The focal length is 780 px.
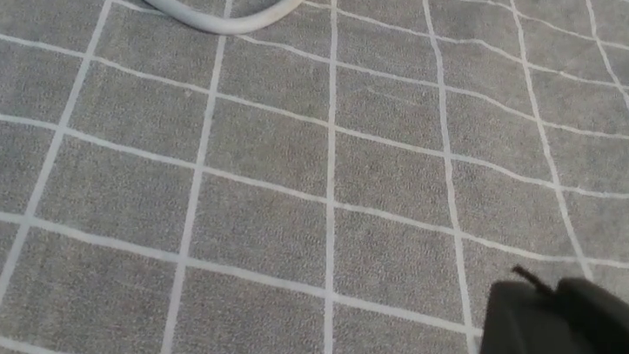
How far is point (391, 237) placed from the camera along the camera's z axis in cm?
26.8

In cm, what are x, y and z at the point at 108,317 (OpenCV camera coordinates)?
(-5.5, 3.8, 20.9)

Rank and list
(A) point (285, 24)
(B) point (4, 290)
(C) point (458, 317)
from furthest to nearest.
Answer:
(A) point (285, 24) > (C) point (458, 317) > (B) point (4, 290)

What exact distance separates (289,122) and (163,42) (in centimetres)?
5.6

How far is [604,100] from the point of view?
14.85 inches

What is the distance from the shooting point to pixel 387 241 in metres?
0.267

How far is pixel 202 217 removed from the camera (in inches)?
9.64

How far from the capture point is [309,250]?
25.3 centimetres

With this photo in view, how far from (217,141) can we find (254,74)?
0.042 metres

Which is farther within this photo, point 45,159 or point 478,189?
point 478,189

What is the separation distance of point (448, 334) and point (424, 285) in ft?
0.057

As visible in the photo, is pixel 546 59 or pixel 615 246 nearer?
pixel 615 246

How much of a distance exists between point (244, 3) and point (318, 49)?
0.124 feet

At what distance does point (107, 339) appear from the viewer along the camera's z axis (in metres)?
0.206

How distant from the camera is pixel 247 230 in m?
0.249

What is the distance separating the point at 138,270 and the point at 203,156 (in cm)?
5.3

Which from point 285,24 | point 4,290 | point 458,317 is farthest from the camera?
point 285,24

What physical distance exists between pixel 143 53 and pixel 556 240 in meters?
0.165

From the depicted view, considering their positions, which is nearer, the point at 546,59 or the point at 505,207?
the point at 505,207

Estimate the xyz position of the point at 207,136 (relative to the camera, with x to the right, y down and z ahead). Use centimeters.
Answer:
(-3.7, -1.4, 26.8)

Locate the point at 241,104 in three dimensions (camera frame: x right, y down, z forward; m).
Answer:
(-0.027, -0.026, 0.285)

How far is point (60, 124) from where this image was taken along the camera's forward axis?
24.3 cm

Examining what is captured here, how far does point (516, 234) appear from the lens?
0.291 metres
